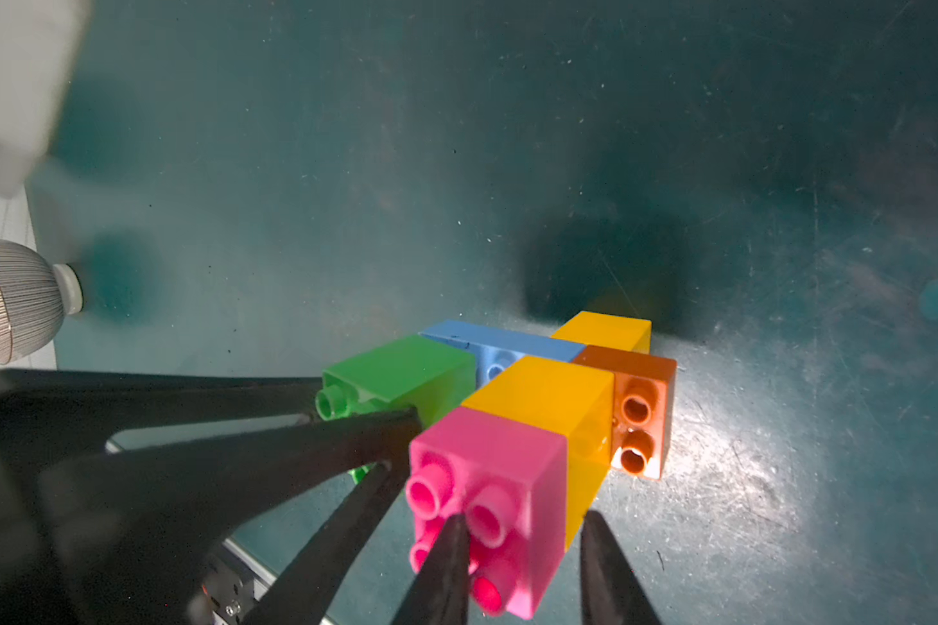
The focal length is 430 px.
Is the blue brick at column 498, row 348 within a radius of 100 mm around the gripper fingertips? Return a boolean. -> true
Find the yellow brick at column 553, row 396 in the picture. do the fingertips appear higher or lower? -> lower
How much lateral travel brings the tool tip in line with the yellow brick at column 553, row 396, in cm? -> right by 1.0
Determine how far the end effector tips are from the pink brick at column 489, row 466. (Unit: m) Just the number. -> 0.022
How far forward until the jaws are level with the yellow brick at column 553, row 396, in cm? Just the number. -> 2.8
